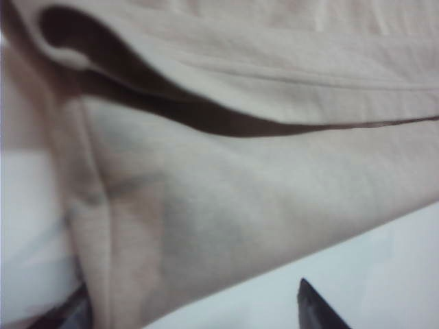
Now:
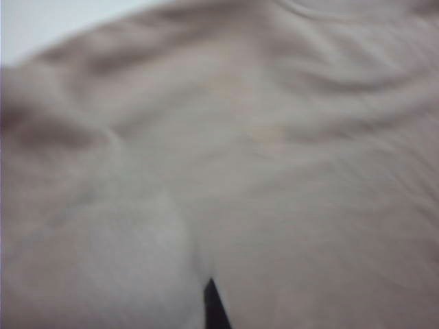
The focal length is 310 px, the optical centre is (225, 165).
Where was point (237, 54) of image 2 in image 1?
out of view
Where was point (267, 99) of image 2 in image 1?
out of view
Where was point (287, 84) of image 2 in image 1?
out of view
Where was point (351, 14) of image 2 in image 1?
out of view
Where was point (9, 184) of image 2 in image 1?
out of view
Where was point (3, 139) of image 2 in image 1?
out of view
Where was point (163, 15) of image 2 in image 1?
out of view
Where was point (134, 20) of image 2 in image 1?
out of view
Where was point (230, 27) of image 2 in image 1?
out of view
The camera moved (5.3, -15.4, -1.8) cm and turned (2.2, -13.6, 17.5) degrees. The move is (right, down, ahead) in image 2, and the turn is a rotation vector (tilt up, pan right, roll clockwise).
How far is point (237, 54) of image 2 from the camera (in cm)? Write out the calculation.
Match in image 1: out of view, so can't triangulate
Depth ~ 20.2 cm
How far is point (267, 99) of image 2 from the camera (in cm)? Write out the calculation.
Match in image 1: out of view, so can't triangulate
Depth ~ 20.3 cm
